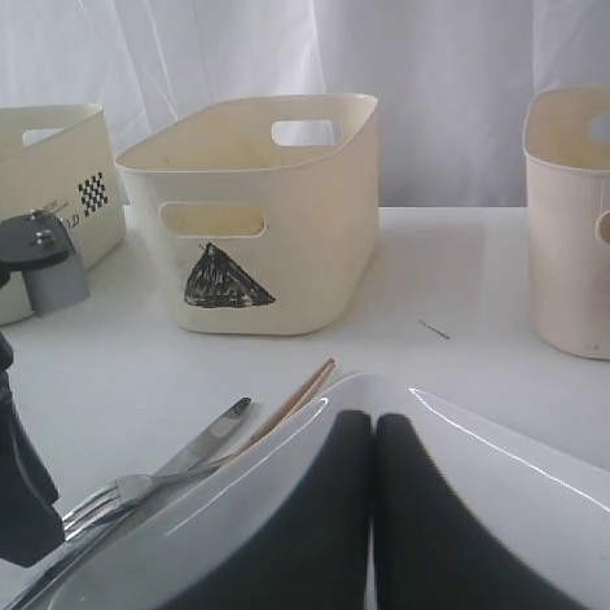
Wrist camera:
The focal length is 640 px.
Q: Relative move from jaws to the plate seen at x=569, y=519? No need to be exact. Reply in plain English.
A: It's 0.10 meters right, 0.15 meters down and 0.17 meters forward.
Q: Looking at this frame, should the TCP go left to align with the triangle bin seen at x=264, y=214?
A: yes
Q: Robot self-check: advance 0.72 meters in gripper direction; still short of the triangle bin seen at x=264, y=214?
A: no
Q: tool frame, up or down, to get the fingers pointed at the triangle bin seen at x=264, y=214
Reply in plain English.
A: For pointing at the triangle bin seen at x=264, y=214, the required vertical shift in the tool frame is down.
